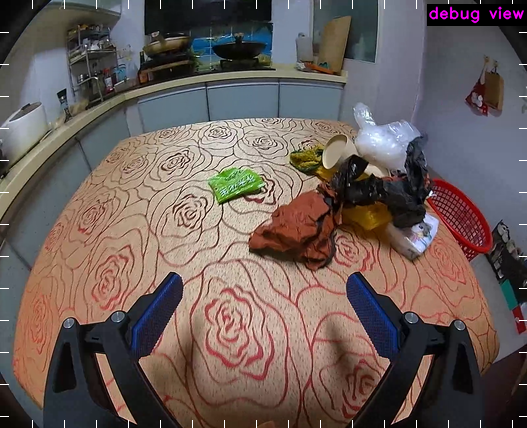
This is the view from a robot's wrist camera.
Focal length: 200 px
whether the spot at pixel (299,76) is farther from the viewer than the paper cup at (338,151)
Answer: yes
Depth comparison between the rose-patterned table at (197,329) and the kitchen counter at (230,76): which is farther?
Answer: kitchen counter
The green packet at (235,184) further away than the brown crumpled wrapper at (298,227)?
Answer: yes
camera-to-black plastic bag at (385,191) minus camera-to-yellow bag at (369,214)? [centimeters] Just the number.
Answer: -2.8
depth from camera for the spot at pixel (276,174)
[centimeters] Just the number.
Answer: 29.6
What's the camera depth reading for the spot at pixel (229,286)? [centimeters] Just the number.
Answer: 17.1
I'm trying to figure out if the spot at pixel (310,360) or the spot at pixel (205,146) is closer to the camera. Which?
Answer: spot at pixel (310,360)
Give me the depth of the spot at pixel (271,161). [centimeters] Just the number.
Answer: 32.1
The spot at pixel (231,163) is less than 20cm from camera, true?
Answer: no
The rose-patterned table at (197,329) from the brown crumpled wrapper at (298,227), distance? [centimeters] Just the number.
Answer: 11.9
